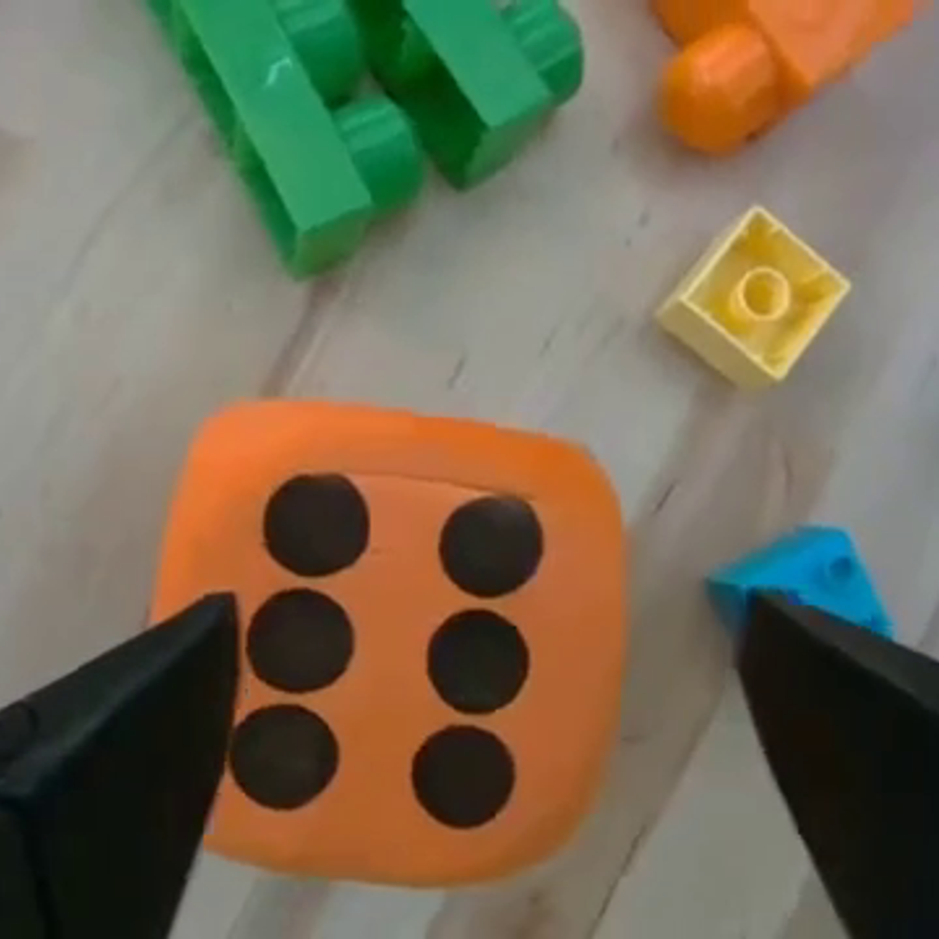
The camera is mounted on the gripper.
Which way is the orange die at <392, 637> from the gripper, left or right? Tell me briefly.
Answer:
Horizontally, the orange die at <392, 637> is offset from the gripper to the left.
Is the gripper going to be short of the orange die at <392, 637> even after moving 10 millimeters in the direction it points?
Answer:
yes
